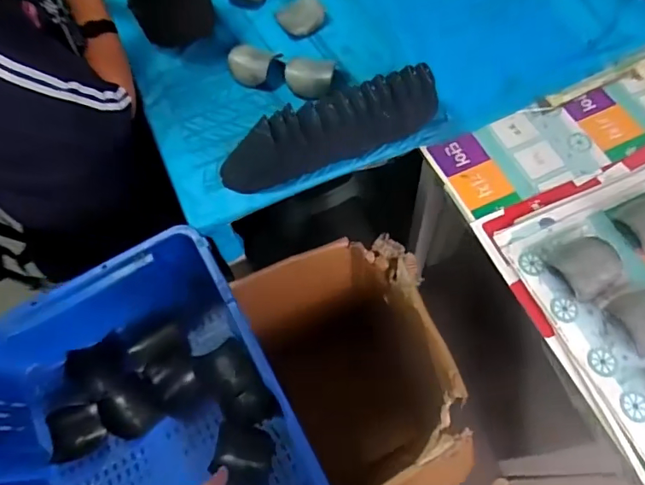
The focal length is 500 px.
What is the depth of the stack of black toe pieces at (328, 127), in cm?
83.2
